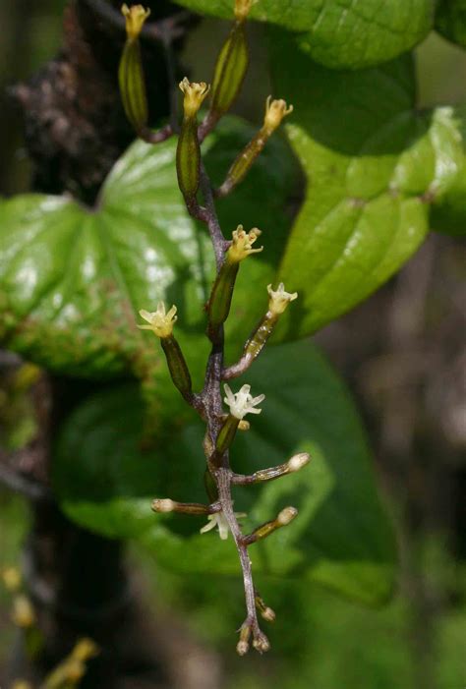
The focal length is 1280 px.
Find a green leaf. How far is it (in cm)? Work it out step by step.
Location: (277, 433)
Opposite edges: (56, 457), (378, 498)
Size in pixels = sqrt((378 - 56)**2 + (498 - 457)**2) = 325 px
True size ~ 6.4 cm
Depth = focal length * true size / size in pixels = 1280 * 6.4 / 325 = 25.2 cm
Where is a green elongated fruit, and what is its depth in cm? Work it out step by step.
Location: (230, 70)
Opposite edges: (217, 117), (242, 21)
Size in pixels = sqrt((242 - 217)**2 + (117 - 21)**2) = 99 px
True size ~ 1.5 cm
Depth = focal length * true size / size in pixels = 1280 * 1.5 / 99 = 19.4 cm
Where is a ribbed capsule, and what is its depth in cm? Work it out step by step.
Location: (134, 69)
Opposite edges: (133, 6), (136, 131)
Size in pixels = sqrt((136 - 133)**2 + (131 - 6)**2) = 125 px
True size ~ 2.0 cm
Depth = focal length * true size / size in pixels = 1280 * 2.0 / 125 = 20.5 cm
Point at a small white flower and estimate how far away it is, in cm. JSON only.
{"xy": [219, 524], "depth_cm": 18.3}
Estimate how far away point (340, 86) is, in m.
0.22
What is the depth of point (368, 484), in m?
0.28
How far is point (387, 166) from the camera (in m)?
0.22
